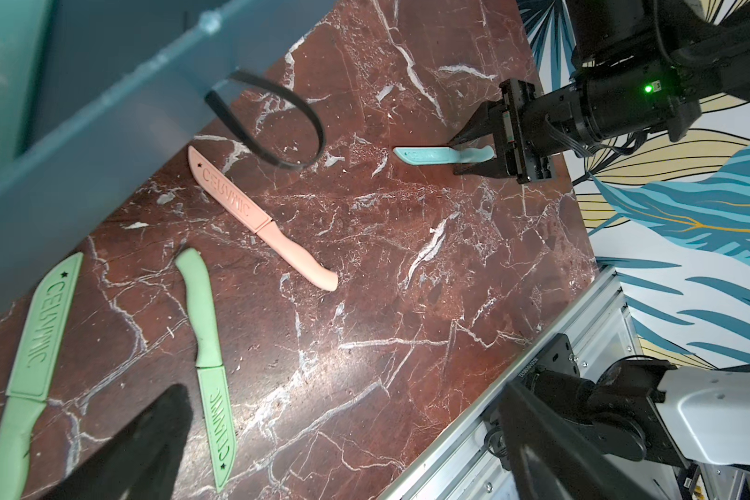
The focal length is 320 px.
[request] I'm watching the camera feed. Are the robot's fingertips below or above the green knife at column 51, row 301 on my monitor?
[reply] In the camera image, the robot's fingertips are below the green knife at column 51, row 301.
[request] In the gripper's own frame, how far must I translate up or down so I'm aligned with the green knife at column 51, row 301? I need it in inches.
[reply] It's 2.0in down in the gripper's frame.
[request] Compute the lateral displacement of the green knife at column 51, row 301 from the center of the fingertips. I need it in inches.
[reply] That's 7.5in to the left.
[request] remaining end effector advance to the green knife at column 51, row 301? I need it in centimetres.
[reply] 9.8cm from the fingertips.
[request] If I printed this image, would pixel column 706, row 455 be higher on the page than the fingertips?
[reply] No.
